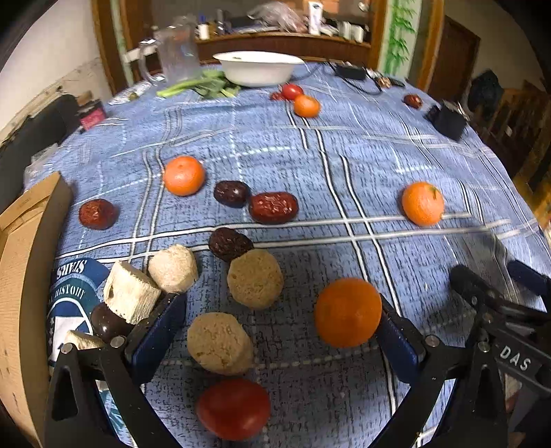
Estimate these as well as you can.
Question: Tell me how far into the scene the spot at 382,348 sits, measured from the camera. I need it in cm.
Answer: About 7.9 cm

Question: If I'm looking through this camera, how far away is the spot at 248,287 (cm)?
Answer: About 9.7 cm

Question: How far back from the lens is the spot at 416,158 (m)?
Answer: About 0.189 m

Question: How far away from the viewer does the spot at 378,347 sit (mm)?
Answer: About 94 mm

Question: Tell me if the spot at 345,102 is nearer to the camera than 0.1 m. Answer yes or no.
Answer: No

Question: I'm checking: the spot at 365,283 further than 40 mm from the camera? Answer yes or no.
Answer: Yes

